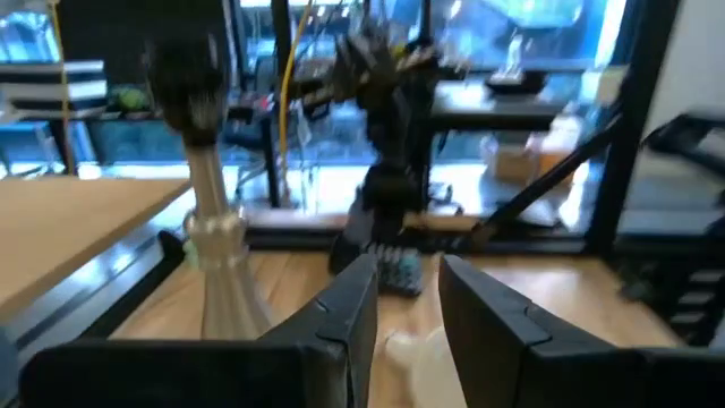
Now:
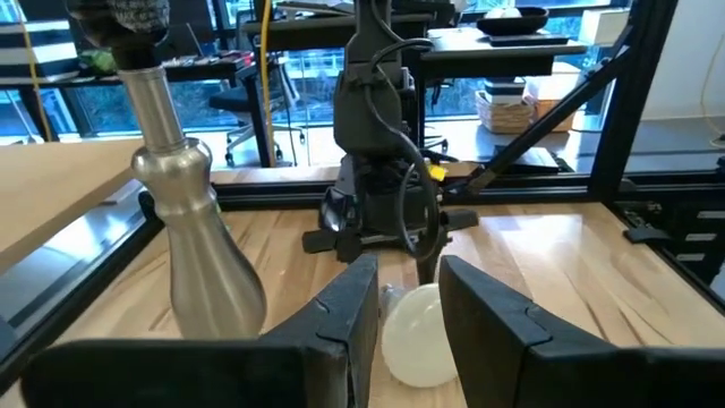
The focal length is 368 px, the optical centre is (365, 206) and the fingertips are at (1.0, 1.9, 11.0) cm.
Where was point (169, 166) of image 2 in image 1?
[213, 229]
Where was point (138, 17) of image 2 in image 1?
[208, 117]
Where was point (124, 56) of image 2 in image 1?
[189, 136]
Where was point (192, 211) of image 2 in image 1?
[227, 265]
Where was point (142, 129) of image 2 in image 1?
[194, 195]
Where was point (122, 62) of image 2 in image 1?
[187, 141]
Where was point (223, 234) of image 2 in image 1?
[251, 283]
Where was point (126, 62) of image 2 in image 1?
[190, 142]
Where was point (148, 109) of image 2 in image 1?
[202, 179]
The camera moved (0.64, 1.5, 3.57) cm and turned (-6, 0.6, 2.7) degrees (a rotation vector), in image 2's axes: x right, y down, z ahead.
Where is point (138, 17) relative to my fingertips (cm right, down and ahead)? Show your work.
Same point in image 1: (208, 117)
Lens distortion: small
Without the rotation = (208, 117) rotated by (6, -0.6, -2.7) degrees = (193, 82)
Shift in y = 82 - 17 = 65 px
Pixels from centre = 82 - 206 = -124 px
Depth = (focal length * move down - pixels from centre * move ahead) / shift = (368 * 1.5 - (-124) * 3.57) / 65 = (552 - (-442.68)) / 65 = 994.68 / 65 = 15.3 cm
Right of the camera: about -9.6 cm
Down from the camera: about -8.0 cm
Offset = (right, down, depth) - fingertips = (-9.6, -8.0, 15.3) - (1.0, 1.9, 11.0) = (-10.6, -9.9, 4.3) cm
If I closed now, would that point be between the fingertips? no
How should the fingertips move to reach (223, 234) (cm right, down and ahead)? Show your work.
Same point in image 1: (251, 283)
Lens distortion: small
Without the rotation = (251, 283) rotated by (6, -0.6, -2.7) degrees = (252, 249)
Shift in x = 252 - 223 = 29 px
Pixels from centre = 252 - 365 = -113 px
Depth = (focal length * move right - pixels from centre * move ahead) / shift = (368 * 0.64 - (-113) * 3.57) / 29 = (235.52 - (-403.41)) / 29 = 638.93 / 29 = 22.0 cm
Right of the camera = (x - centre x) * depth / focal length = (223 - 365) * 22.0 / 368 = -8.5 cm
Down from the camera = (y - centre y) * depth / focal length = (234 - 206) * 22.0 / 368 = 1.7 cm
Offset = (right, down, depth) - fingertips = (-8.5, 1.7, 22.0) - (1.0, 1.9, 11.0) = (-9.5, -0.2, 11.0) cm
If I closed now, would that point be between the fingertips? no
